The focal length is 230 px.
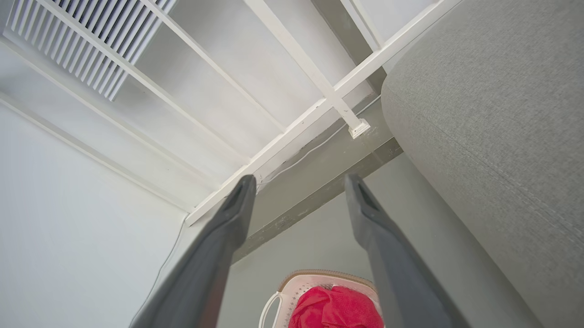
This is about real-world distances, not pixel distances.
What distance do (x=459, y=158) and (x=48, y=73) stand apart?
3.503 feet

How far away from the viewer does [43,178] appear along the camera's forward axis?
74.0cm

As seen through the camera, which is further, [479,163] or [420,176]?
[420,176]

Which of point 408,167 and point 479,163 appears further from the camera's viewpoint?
point 408,167

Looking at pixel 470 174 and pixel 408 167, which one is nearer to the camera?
pixel 470 174

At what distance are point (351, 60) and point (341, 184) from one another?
1.671 feet

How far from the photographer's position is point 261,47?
848 mm

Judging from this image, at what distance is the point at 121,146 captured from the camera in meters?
0.870

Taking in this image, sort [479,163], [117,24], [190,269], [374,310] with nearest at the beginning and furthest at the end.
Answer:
[190,269] < [479,163] < [374,310] < [117,24]

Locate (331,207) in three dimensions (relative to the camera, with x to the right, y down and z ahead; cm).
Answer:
(13.5, 15.3, 76.6)

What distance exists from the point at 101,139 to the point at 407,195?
1076 mm

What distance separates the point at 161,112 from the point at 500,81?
1008 millimetres

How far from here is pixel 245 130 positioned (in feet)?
3.386

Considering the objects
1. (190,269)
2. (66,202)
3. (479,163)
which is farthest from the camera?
(66,202)

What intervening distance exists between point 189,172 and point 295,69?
0.611 m

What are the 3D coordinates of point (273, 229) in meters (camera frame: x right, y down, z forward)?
(-0.071, 0.259, 0.863)

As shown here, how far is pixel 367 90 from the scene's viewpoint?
3.008 feet

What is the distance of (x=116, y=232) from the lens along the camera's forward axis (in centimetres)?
86.4

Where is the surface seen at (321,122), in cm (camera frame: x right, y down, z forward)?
(13.4, -17.9, 100.2)

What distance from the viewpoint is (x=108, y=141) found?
2.788ft

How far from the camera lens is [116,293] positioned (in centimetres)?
86.4

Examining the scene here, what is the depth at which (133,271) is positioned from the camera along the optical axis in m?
0.899

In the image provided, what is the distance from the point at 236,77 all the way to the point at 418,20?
64.7cm
